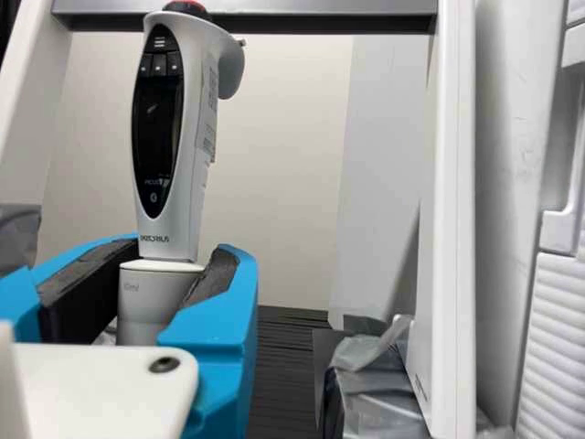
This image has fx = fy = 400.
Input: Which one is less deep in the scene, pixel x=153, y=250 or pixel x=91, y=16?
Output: pixel x=153, y=250
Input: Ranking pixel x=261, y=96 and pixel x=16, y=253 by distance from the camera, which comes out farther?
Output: pixel x=261, y=96
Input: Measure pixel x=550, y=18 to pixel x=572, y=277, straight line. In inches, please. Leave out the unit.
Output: 5.3
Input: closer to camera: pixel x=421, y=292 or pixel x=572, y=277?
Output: pixel x=572, y=277
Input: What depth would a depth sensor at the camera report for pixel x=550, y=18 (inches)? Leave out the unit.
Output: 8.3
